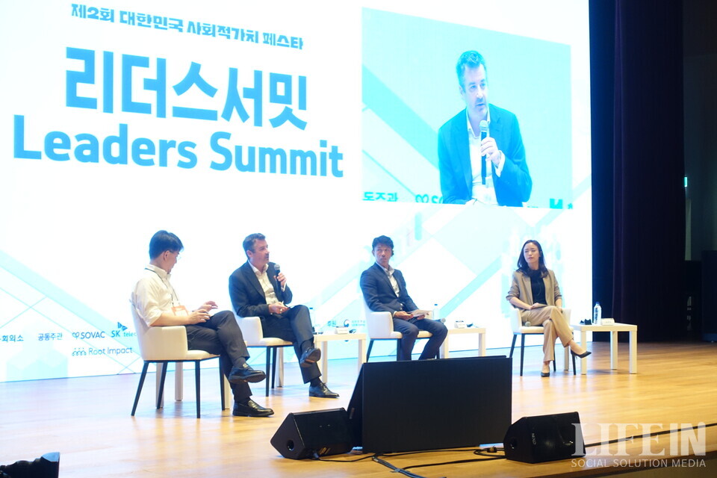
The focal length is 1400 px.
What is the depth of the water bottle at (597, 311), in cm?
1339.0
